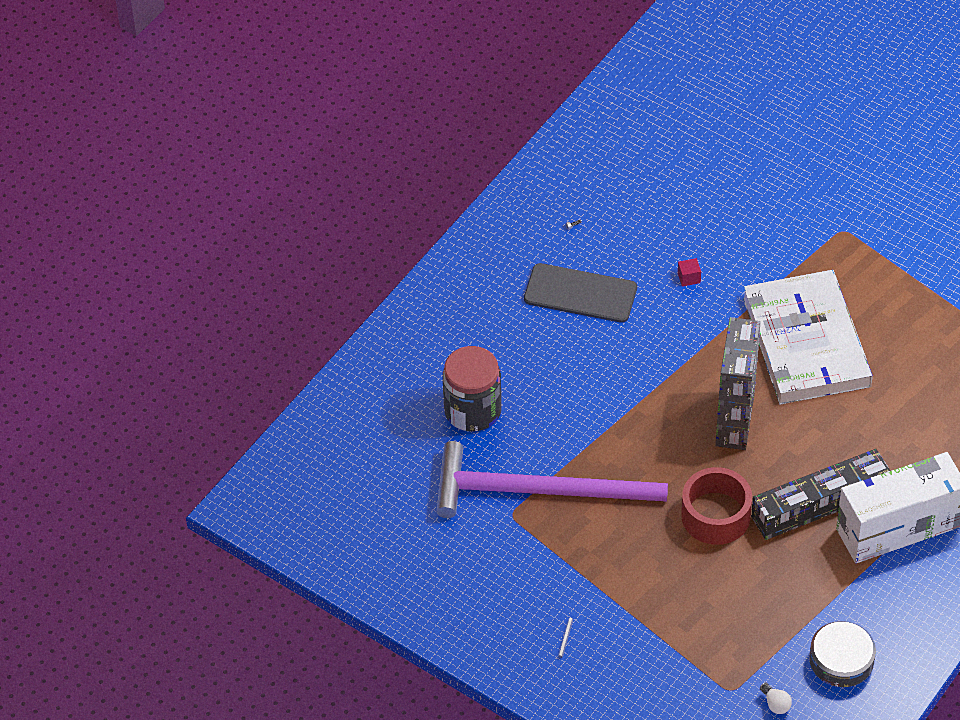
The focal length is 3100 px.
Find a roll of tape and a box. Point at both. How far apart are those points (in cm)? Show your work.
Roll of tape: at (722, 485), depth ≈ 422.4 cm
Box: at (812, 494), depth ≈ 417.5 cm
Gap in the image plane ≈ 11.8 cm
Depth gap = 422.4 - 417.5 = 4.9 cm
Distance = sqrt(gap in the image plane^2 + depth gap^2) = sqrt(11.8^2 + 4.9^2) = 12.8 cm
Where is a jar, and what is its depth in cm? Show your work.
Location: (472, 388)
Opposite edges: (470, 346), (473, 430)
Size in pixels = sqrt((473 - 470)^2 + (430 - 346)^2) = 84 px
Real size ≈ 11.9 cm
Distance from the camera = focal length * real size / size in pixels = 3100 * 11.9 / 84 = 439.2 cm
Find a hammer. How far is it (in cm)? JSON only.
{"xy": [531, 484], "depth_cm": 422.7}
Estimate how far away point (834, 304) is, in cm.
439.7
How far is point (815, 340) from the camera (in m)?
4.359
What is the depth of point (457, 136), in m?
5.857
